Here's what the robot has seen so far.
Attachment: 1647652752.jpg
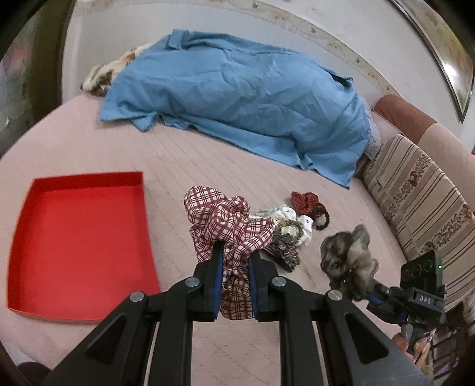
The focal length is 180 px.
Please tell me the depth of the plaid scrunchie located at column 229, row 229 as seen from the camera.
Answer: roughly 11 cm
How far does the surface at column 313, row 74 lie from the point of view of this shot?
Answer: roughly 52 cm
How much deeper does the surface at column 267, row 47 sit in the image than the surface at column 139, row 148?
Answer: roughly 21 cm
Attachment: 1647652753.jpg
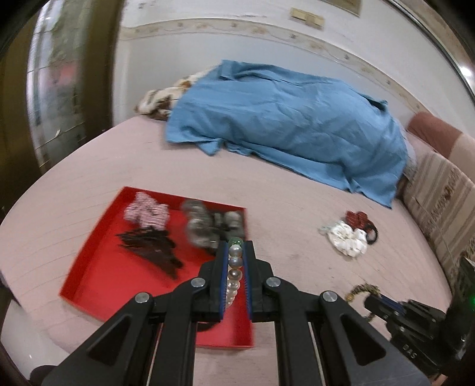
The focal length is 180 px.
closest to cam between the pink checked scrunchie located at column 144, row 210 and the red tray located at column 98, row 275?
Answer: the red tray
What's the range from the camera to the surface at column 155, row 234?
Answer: roughly 23 cm
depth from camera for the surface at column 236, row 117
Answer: roughly 57 cm
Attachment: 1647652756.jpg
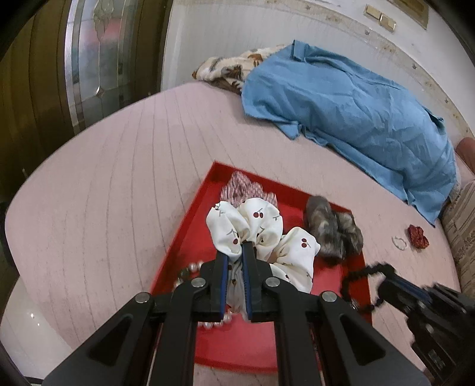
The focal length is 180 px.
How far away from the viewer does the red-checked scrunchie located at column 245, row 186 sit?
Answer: roughly 24 cm
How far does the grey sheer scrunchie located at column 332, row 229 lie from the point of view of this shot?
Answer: roughly 20 cm
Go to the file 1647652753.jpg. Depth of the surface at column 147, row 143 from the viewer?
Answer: roughly 53 cm
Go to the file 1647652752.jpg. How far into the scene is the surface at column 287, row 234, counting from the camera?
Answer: roughly 31 cm
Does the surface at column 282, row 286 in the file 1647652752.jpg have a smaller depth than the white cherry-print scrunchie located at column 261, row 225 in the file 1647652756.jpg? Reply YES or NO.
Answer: YES
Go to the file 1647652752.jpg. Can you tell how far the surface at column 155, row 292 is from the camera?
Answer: roughly 19 cm
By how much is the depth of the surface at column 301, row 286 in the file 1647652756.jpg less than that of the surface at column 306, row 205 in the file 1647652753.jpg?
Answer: 35 cm
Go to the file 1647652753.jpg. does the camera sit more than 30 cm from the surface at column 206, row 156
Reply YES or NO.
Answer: YES
